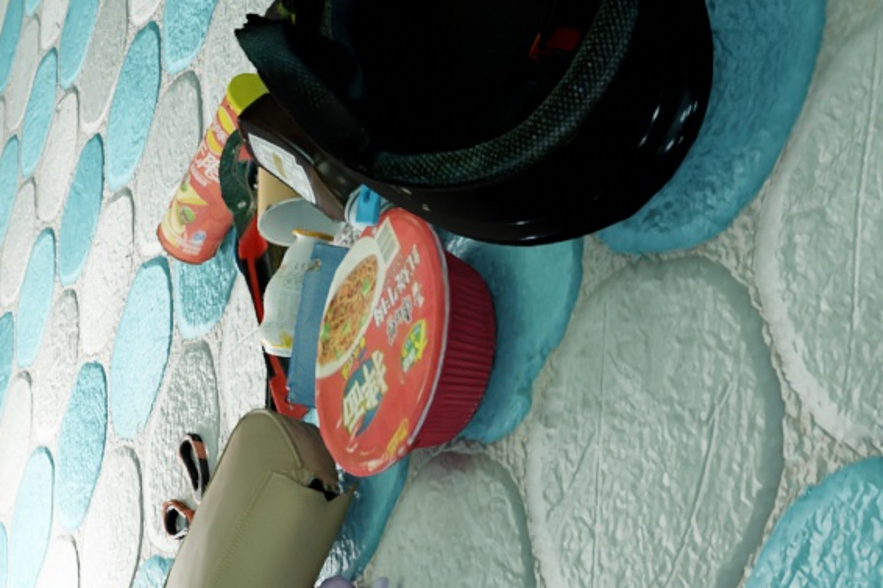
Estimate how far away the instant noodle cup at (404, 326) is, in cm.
102.1
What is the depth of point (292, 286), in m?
1.182
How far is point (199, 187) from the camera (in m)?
1.405
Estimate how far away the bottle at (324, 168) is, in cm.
113.0
